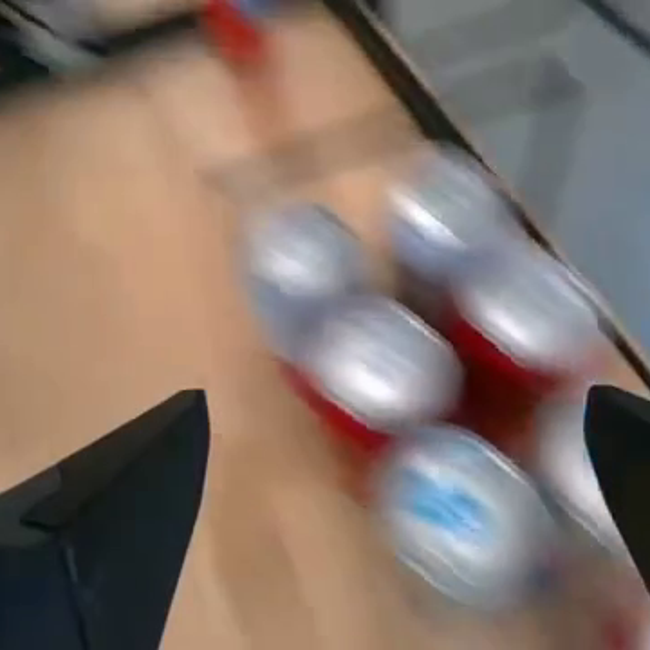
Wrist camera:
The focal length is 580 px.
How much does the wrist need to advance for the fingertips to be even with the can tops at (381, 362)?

approx. 12.1 cm

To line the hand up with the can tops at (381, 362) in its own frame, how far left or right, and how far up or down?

right 0.9 cm, then down 4.2 cm

